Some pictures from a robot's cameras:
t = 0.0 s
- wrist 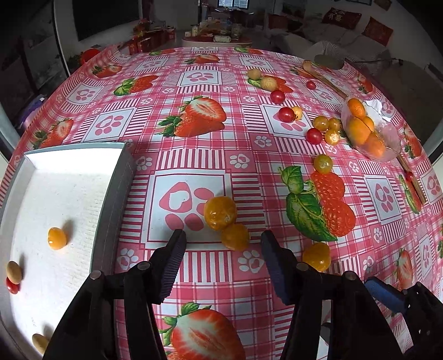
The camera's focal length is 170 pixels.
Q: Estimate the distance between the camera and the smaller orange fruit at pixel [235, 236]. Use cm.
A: Roughly 11.3 cm
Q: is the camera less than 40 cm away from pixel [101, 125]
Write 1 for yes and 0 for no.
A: 1
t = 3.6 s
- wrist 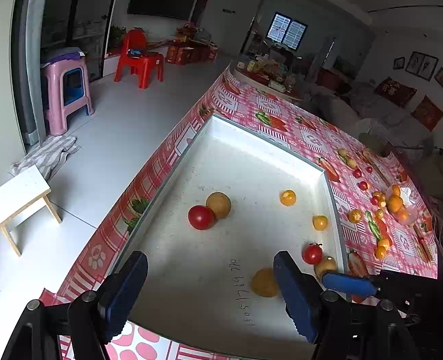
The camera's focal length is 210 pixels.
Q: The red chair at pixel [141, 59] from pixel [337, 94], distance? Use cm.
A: Roughly 318.6 cm
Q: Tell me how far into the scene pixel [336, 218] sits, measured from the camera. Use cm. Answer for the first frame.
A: Roughly 14.0 cm
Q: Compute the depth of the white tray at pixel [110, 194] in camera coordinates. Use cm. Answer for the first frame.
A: Roughly 10.6 cm
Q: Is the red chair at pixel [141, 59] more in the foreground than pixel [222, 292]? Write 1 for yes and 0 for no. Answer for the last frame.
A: 0
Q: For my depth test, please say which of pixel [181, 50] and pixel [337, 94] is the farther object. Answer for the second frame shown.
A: Pixel [337, 94]
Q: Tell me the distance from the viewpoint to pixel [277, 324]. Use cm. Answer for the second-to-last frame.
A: Roughly 9.4 cm
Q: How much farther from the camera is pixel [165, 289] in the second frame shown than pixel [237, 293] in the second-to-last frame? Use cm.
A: 3.5 cm
